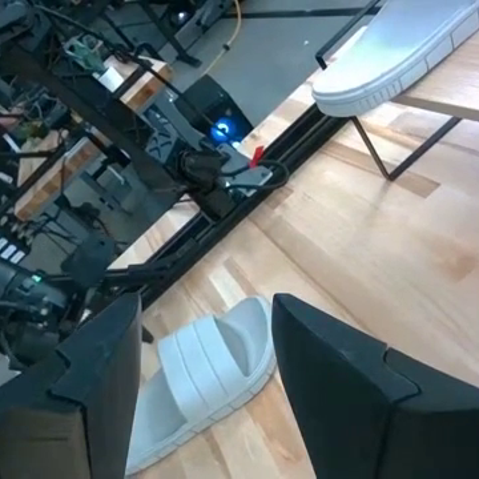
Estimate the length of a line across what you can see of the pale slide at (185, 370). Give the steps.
Actual span ≈ 10.1 cm
Edges: (164, 338), (218, 419)
Span in the image = √((218 − 164)² + (419 − 338)²) = 97 px
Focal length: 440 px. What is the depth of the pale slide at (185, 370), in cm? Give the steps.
Depth = focal length × actual span / span in the image = 440 × 10.1 / 97 = 45.8 cm
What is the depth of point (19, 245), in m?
1.77
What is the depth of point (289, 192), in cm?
61.7
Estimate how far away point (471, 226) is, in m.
0.40
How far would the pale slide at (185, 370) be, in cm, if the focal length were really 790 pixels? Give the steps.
Depth = focal length × actual span / span in the image = 790 × 10.1 / 97 = 82.3 cm
